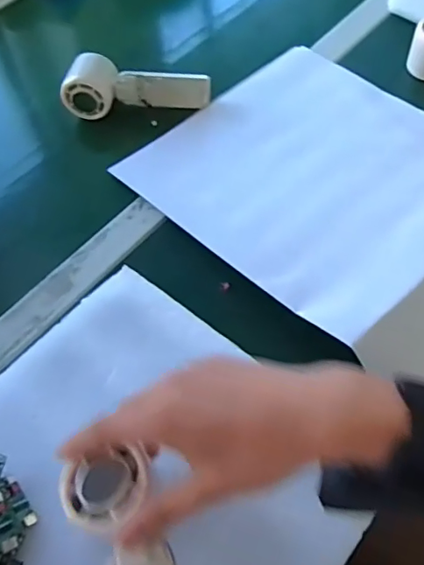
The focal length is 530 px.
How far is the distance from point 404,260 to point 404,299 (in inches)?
1.97

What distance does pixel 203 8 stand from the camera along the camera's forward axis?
1631 millimetres

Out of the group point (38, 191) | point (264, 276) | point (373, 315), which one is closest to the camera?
point (373, 315)

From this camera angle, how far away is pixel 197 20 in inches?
65.29

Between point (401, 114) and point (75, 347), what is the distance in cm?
42.7

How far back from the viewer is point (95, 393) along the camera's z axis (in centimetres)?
41.5

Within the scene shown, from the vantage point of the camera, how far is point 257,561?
0.33 meters

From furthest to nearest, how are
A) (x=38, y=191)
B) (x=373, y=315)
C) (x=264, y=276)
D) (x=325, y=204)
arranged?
(x=38, y=191), (x=325, y=204), (x=264, y=276), (x=373, y=315)

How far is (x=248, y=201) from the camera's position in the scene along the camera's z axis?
0.53 m

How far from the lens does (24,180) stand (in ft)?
3.72

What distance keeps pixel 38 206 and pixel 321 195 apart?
83.2 cm

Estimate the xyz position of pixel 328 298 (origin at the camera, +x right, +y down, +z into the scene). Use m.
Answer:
(0.098, 0.012, 0.443)

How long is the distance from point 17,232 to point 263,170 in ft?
2.56

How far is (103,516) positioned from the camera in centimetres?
31.4

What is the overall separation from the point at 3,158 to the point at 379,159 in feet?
2.60

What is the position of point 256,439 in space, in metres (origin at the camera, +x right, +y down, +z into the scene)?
(0.023, 0.079, 0.272)

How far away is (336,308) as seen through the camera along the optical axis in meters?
0.43

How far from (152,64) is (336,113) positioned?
133.6cm

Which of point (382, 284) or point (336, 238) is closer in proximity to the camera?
point (382, 284)

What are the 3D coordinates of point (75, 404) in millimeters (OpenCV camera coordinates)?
(-104, 92, 411)

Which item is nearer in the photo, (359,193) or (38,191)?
(359,193)

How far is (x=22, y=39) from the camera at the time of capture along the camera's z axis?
89.3 centimetres
